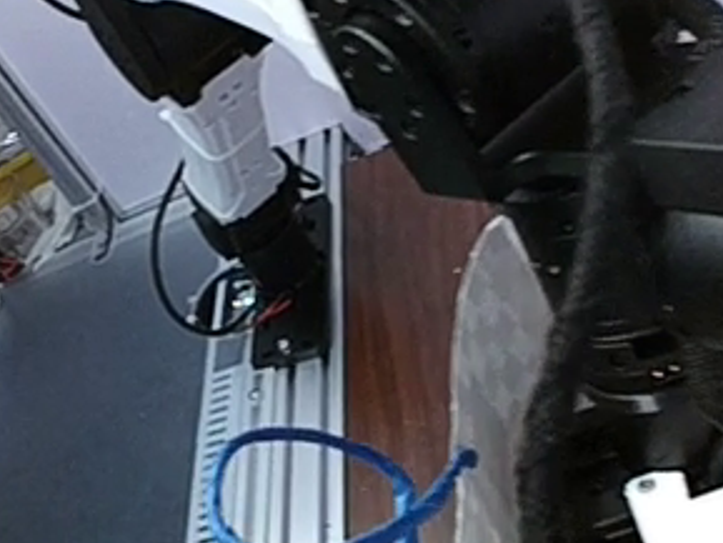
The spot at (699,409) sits 22.2 centimeters from the camera.
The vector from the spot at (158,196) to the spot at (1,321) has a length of 23.8 centimeters.
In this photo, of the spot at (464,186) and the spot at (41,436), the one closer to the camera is the spot at (464,186).
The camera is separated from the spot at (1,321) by 93.3 centimeters.
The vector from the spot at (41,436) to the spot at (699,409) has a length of 67.7 centimeters.
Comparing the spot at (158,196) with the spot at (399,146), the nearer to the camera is the spot at (399,146).
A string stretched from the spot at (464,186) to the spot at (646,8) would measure 6.6 centimeters.
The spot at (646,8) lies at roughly 20.1 centimeters from the camera.
